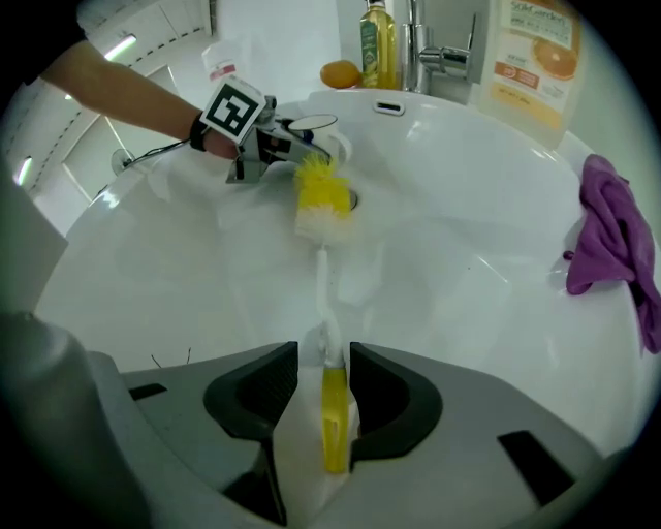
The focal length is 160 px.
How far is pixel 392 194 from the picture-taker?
0.653 ft

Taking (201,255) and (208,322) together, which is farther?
(201,255)

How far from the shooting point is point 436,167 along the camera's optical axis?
16.6cm

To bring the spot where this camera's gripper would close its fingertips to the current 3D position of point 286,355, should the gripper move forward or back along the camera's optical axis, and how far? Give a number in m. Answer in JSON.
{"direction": "back", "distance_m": 0.023}

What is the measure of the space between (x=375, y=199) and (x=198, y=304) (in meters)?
0.281

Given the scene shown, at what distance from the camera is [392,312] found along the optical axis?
0.145 m

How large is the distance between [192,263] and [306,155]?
0.742ft

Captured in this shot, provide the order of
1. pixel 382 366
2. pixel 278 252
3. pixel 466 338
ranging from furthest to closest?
pixel 278 252 → pixel 466 338 → pixel 382 366

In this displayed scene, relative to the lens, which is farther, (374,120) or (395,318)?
(374,120)

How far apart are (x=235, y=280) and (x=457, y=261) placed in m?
0.264

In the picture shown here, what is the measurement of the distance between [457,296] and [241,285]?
245mm

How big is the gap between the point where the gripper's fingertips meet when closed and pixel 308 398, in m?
0.076

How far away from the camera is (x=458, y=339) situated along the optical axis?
4.51 inches

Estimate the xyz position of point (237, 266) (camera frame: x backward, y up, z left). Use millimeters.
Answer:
(-189, -4, 120)

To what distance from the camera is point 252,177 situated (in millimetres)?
202

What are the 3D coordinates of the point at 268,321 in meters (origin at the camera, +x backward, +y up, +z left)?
(-0.156, -0.063, 0.065)

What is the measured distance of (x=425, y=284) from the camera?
0.148 m

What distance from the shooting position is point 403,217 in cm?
18.7

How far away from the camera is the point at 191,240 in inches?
8.03

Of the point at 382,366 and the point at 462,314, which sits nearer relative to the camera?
the point at 382,366

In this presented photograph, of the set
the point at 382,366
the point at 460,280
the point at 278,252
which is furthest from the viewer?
the point at 278,252

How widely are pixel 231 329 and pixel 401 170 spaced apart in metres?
0.296

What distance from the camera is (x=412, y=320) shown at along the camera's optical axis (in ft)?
0.450

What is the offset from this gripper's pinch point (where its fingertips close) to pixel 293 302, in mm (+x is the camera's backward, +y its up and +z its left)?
(-55, 11, 30)

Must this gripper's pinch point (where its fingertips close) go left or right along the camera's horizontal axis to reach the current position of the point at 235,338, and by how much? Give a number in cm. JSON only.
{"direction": "left", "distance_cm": 9.7}

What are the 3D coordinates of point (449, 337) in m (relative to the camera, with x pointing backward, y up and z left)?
(-0.119, -0.071, -0.116)

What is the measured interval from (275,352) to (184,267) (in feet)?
0.714
